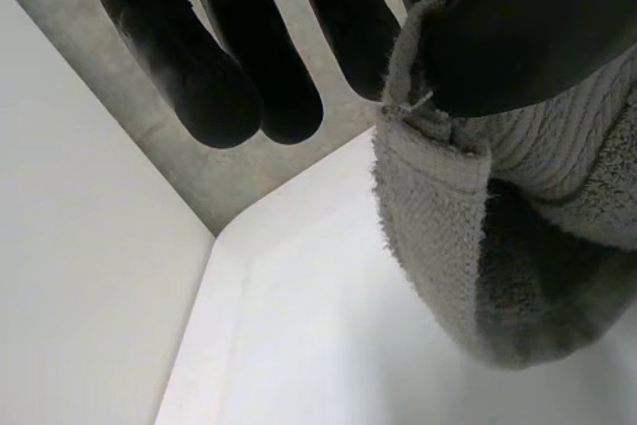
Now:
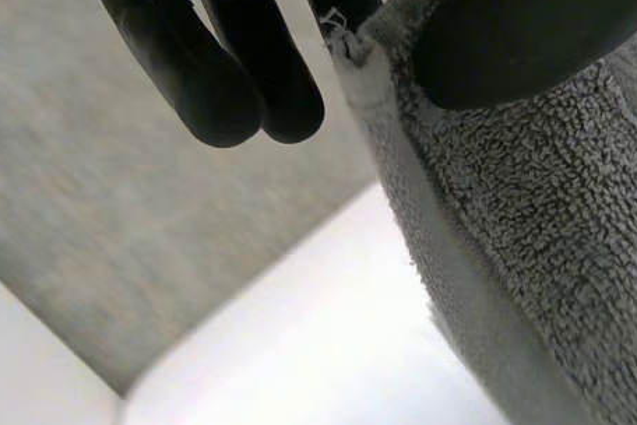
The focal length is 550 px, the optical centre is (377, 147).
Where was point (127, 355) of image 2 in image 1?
[222, 198]
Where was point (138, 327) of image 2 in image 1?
[233, 173]
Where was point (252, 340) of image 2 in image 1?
[334, 199]
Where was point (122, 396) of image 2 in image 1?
[215, 235]
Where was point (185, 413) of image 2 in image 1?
[264, 256]
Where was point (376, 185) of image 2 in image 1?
hidden
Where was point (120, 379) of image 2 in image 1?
[215, 220]
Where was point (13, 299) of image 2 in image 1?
[120, 130]
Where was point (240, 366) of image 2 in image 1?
[320, 222]
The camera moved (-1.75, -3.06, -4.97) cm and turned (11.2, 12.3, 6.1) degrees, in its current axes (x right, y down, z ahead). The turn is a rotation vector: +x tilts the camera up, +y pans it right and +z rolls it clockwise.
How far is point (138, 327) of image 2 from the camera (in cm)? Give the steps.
In image 1: (233, 173)
Lens distortion: small
Corrected for the turn = (233, 173) rotated by (-11.2, -12.3, -6.1) degrees = (100, 315)
Shift in x = 100 - 138 = -38 px
Pixels from centre = 100 - 377 = -277 px
Depth = (focal length * move right - pixels from centre * move ahead) / shift = (550 * (-1.75) - (-277) * (-4.97)) / (-38) = (-962.5 - 1376.69) / (-38) = -2339.19 / (-38) = 61.6 cm
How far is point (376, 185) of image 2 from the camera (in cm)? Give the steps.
In image 1: hidden, so can't triangulate
Depth ≈ 69.8 cm
